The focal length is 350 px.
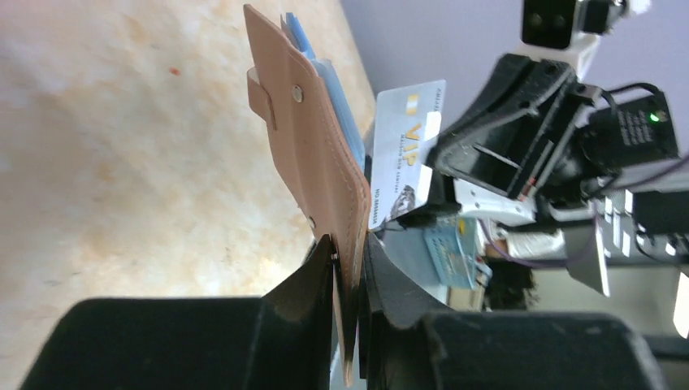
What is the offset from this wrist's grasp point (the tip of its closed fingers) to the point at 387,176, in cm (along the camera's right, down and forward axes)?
(2.2, -3.0, 6.1)

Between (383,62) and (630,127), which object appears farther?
(383,62)

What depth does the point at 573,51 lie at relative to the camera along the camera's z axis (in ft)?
0.857

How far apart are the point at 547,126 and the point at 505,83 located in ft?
0.145

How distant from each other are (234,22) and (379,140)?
0.259 m

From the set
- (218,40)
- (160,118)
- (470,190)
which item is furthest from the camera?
(470,190)

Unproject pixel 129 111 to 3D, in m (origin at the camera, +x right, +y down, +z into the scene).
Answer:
(-0.157, -0.059, 0.248)

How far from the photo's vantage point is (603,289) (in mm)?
932

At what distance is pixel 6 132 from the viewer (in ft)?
0.610

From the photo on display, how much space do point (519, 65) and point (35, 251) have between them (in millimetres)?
332

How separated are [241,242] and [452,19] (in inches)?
21.68

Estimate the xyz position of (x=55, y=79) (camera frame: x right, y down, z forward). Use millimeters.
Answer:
(-178, -70, 209)

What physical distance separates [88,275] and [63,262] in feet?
0.053

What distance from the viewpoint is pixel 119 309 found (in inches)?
1.33

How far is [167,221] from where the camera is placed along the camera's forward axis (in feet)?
0.868

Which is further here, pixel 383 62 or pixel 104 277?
pixel 383 62

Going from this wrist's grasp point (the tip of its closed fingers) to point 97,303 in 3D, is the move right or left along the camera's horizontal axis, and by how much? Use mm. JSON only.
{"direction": "left", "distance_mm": 25}

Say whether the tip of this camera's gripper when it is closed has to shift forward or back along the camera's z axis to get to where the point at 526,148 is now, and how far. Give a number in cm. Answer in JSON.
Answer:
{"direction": "forward", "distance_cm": 10.4}

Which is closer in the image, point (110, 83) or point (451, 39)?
point (110, 83)

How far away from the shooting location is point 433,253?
889mm

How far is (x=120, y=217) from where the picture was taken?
234mm

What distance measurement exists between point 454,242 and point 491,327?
0.839m

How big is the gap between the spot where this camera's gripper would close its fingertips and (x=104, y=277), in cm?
17.5

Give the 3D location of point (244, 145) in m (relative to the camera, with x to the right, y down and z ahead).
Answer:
(-0.106, -0.050, 0.349)

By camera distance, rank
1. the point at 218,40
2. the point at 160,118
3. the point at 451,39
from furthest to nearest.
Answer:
the point at 451,39 → the point at 218,40 → the point at 160,118

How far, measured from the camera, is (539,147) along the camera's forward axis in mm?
254

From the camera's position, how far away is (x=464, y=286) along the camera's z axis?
2.979 ft
